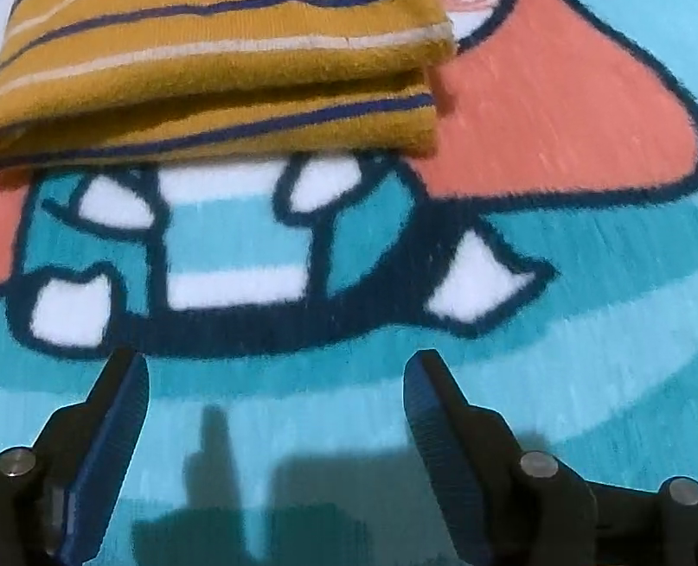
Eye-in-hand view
Is the surface at (x=296, y=179) or the surface at (x=266, y=34) the nearer one? Reply in plain English. The surface at (x=266, y=34) is the nearer one.
The surface at (x=387, y=466): more than 95 mm from the lens or not? Write 1 for yes and 0 for no. 1
What's the camera depth reading for the surface at (x=222, y=170)? Reply in plain English. The camera is 205 mm from the surface at (x=222, y=170).
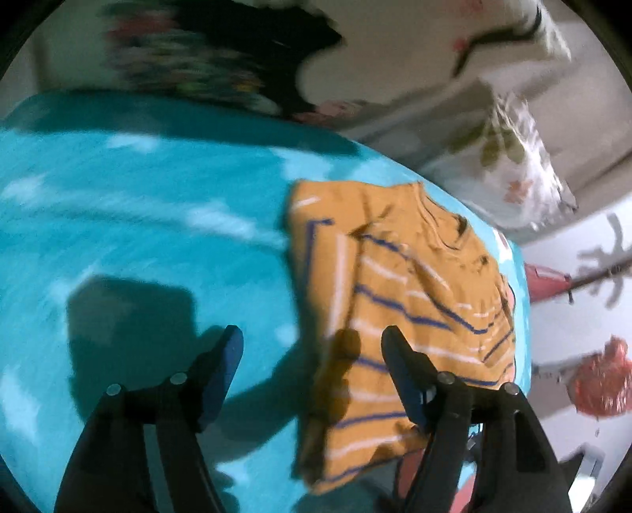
Is the surface at (x=275, y=120) or the surface at (x=360, y=391) the nearer one? Reply in plain English. The surface at (x=360, y=391) is the nearer one.
The surface at (x=292, y=405): more than 100 mm from the lens or not? Write 1 for yes and 0 for no. 1
What's the camera depth reading for the surface at (x=217, y=184)? Reply in plain English. The camera is 157 mm from the surface at (x=217, y=184).
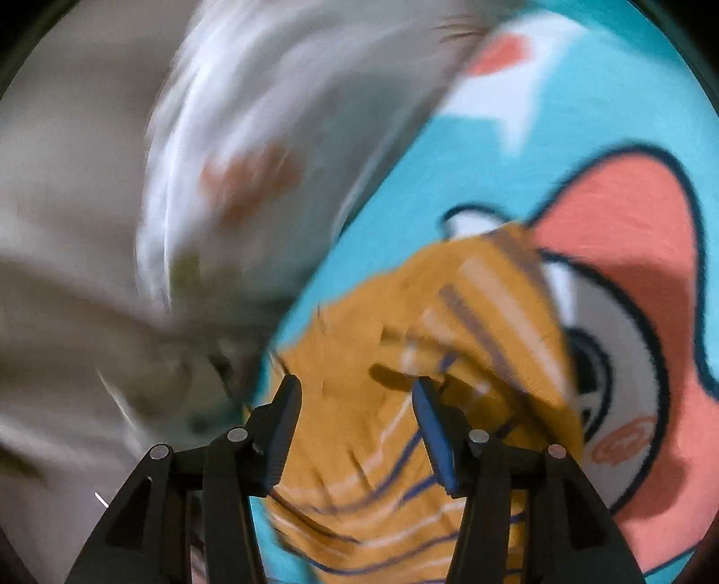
Is the surface at (x=179, y=138) or the surface at (x=576, y=430) the nearer one? Reply in plain English. The surface at (x=576, y=430) is the nearer one.
The surface at (x=450, y=109): more than 360 mm from the lens or not? Write 1 for yes and 0 for no. 0
What's the camera depth reading for the surface at (x=366, y=213)? Reply in plain English. The camera is 224 mm from the surface at (x=366, y=213).
